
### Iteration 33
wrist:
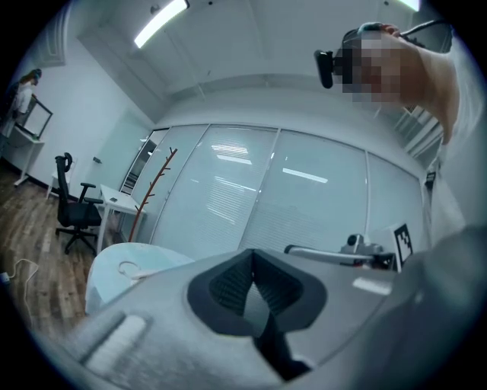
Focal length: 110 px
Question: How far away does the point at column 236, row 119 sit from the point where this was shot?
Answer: Looks like 4.8 ft.


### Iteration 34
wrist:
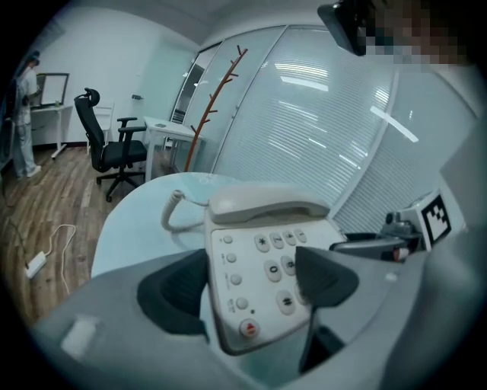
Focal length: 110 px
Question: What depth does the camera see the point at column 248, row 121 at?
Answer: 2.9 ft or so.

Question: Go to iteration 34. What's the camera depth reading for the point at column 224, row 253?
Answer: Its depth is about 0.3 ft.

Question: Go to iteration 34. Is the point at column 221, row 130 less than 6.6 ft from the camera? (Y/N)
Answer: Y

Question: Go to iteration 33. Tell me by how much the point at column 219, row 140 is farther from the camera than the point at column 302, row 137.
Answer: By about 0.9 ft.

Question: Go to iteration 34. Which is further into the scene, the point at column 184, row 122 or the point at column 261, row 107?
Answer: My answer is the point at column 184, row 122.

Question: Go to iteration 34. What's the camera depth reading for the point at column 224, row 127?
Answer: It's roughly 3.4 ft from the lens.

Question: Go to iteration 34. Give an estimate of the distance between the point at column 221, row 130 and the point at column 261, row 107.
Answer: I get 1.5 ft.

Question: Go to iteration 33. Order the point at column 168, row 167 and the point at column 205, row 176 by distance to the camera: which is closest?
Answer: Closer: the point at column 205, row 176

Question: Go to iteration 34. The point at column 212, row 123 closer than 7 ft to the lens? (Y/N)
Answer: Y

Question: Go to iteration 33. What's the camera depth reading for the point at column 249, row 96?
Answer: About 5.4 ft.

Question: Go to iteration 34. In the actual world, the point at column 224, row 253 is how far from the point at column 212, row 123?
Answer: Approximately 4.6 ft.

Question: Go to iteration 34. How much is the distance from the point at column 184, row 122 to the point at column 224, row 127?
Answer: Looks like 3.3 ft.

